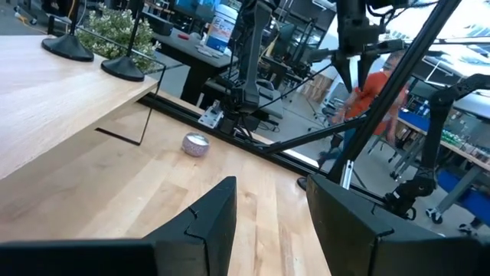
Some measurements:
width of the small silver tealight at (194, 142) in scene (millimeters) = 61
